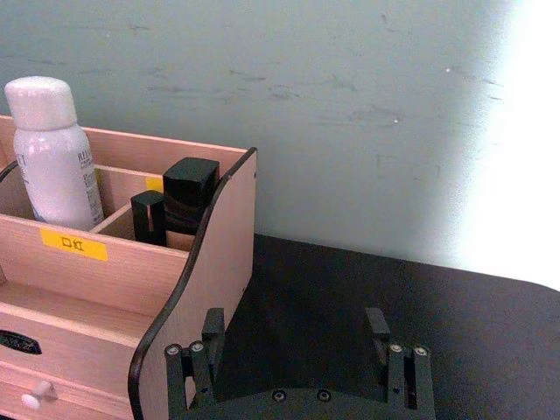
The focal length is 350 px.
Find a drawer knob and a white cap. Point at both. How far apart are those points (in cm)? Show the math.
Drawer knob: at (31, 400), depth ~ 20.5 cm
White cap: at (39, 101), depth ~ 20.7 cm
Difference across the image ~ 18.1 cm
Depth difference = 20.7 - 20.5 = 0.2 cm
Total distance = sqrt(difference across the image**2 + depth difference**2) = sqrt(18.1**2 + 0.2**2) = 18.1 cm
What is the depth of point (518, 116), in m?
0.324
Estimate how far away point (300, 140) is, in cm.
37.8
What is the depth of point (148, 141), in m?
0.307
